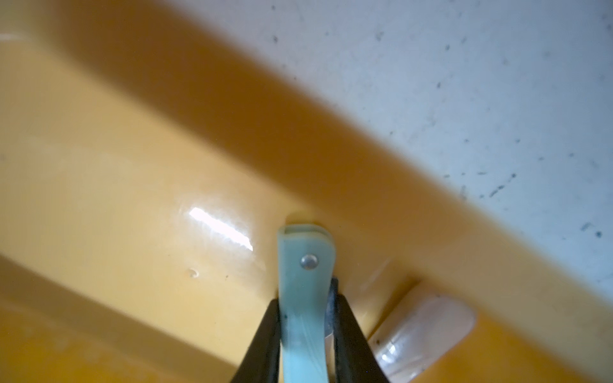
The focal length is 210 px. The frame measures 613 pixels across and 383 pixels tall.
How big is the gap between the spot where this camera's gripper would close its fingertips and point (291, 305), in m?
0.015

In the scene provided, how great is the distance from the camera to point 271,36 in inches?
2.66

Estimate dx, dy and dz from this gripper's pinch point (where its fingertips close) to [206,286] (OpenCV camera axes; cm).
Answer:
(-4.4, -1.0, 0.1)

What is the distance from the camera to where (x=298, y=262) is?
8.1 centimetres

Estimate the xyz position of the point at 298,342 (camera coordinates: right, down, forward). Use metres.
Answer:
(-0.002, 0.059, 0.087)

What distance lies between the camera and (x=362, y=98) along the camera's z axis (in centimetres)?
7.2

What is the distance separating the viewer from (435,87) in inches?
2.77

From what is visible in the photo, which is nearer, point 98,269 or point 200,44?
point 200,44

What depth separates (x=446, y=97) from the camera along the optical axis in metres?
0.071

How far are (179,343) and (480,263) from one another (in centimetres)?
14.4

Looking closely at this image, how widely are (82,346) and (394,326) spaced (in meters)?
0.149

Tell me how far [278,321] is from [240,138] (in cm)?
6.5

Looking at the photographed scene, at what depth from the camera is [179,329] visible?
0.343 feet

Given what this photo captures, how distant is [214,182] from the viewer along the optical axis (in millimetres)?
81

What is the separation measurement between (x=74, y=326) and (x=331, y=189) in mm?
141

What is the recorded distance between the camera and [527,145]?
7.5cm

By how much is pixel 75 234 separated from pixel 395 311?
0.459 feet

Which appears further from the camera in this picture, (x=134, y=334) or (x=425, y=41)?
(x=134, y=334)

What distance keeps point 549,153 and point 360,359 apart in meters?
0.092

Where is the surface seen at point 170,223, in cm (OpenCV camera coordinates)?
(-5.4, 1.3, 8.7)

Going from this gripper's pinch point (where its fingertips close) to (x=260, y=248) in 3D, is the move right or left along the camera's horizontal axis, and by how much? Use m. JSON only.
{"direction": "left", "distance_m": 0.018}

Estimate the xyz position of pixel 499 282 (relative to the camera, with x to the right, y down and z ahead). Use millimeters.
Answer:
(85, 38, 93)

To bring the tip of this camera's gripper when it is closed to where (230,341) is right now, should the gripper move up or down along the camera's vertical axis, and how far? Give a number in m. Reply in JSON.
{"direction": "down", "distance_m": 0.020}

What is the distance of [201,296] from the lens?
0.320 ft

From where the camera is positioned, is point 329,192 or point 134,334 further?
point 134,334
